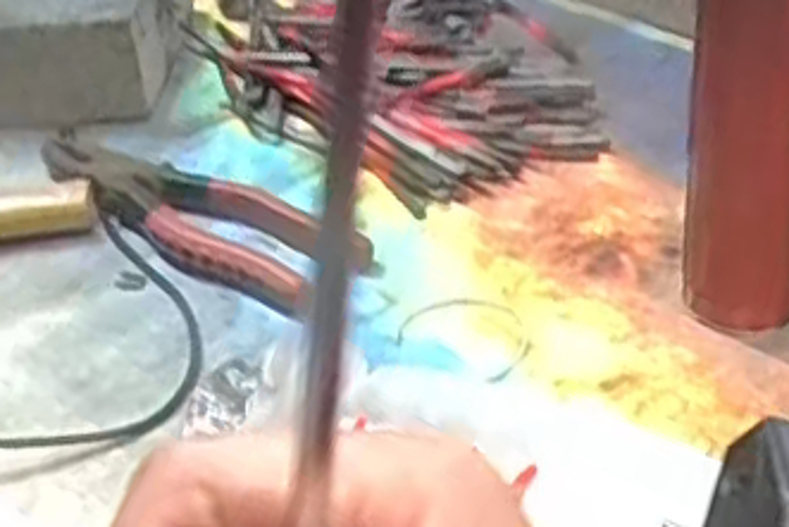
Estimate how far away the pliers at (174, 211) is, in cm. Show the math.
Opposite edges: (44, 144), (312, 256)
True size across the view ~ 14.4 cm
Size in the image = sqrt((312 - 44)**2 + (256 - 144)**2) = 290 px
Focal length ~ 1340 px
Depth = focal length * true size / size in the image = 1340 * 14.4 / 290 = 66.5 cm
